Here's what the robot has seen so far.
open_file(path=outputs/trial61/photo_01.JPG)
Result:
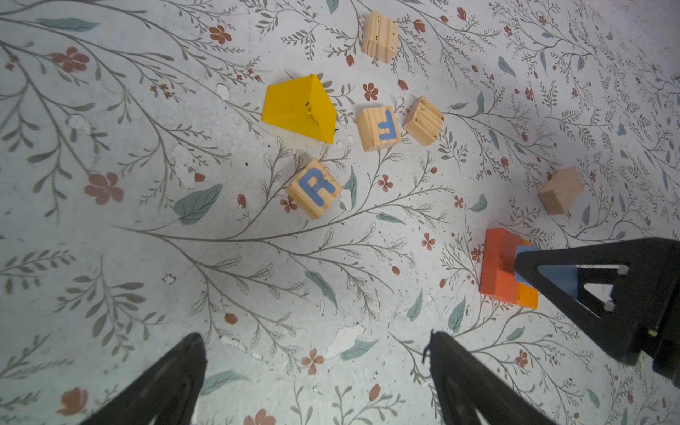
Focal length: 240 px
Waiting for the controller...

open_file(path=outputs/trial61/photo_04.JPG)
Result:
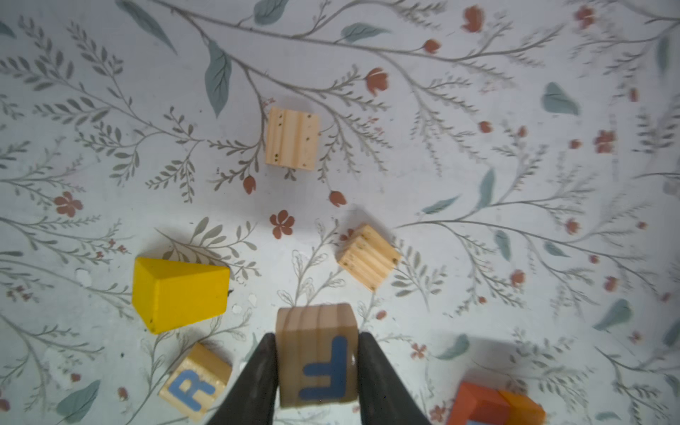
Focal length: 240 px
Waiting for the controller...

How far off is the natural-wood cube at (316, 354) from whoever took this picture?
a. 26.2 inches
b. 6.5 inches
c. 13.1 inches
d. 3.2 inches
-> d
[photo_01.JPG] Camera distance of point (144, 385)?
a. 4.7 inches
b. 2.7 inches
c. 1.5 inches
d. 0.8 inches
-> b
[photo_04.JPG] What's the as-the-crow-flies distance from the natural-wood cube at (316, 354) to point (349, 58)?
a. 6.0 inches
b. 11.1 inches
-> a
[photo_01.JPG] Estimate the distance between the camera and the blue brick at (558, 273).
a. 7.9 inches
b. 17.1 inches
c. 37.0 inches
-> a
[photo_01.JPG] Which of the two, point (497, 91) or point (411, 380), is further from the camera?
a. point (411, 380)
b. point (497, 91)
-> b
